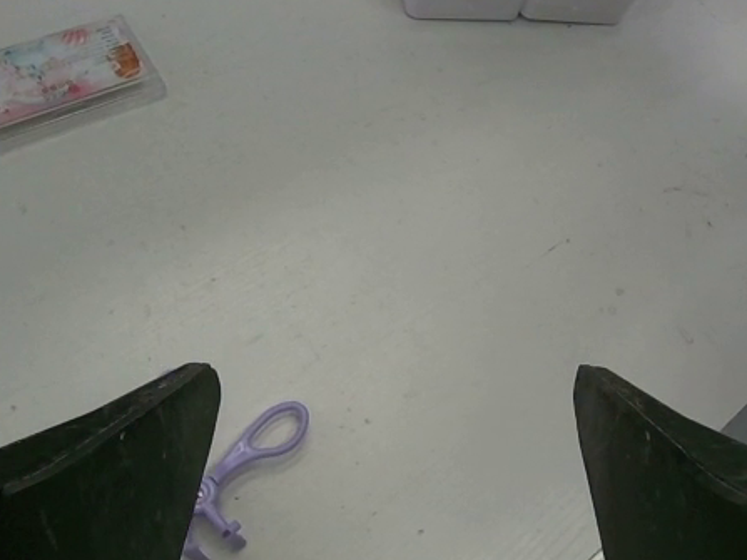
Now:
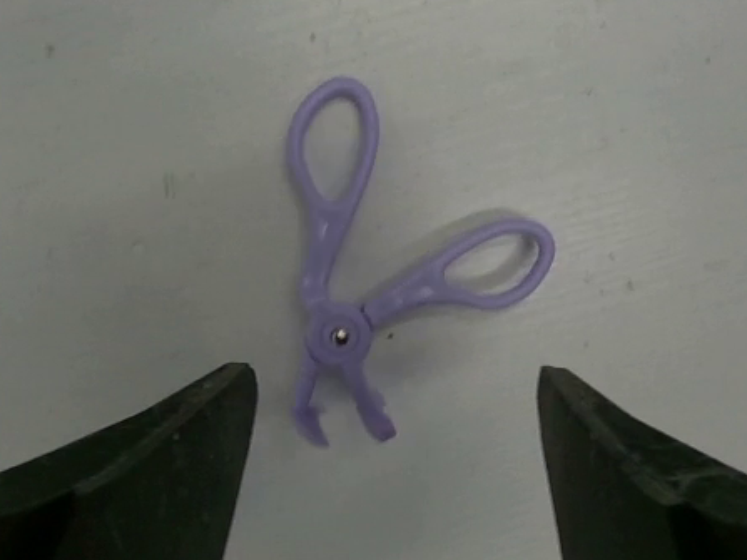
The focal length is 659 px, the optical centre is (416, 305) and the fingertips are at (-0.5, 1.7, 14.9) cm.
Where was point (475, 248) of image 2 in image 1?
[266, 424]
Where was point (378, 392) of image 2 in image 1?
[233, 521]
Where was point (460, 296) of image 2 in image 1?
[266, 452]
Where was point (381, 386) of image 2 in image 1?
[234, 519]
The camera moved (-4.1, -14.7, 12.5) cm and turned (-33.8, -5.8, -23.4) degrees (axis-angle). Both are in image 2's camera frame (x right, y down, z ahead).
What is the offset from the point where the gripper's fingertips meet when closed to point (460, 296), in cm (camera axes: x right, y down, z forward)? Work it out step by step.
Match in image 1: (266, 452)
Lens distortion: small
Without the rotation = (266, 452) rotated by (33.8, 5.8, 23.4) degrees = (362, -3)
Parallax in y = -3 - 296 = -299 px
Pixels from centre = -3 - 305 = -308 px
Depth = (focal length * move down - pixels from centre * move ahead) / parallax = (659 * (-14.7) - (-308) * 12.5) / (-299) = (-9687.3 - (-3850)) / (-299) = -5837.3 / (-299) = 19.5 cm
Right of the camera = (x - centre x) * depth / focal length = (460 - 416) * 19.5 / 659 = 1.3 cm
Down from the camera = (y - centre y) * depth / focal length = (296 - 305) * 19.5 / 659 = -0.3 cm
Offset = (right, down, depth) - fingertips = (1.3, -0.3, 19.5) - (-0.5, 1.7, 14.9) = (1.8, -2.0, 4.6) cm
Between the fingers? no
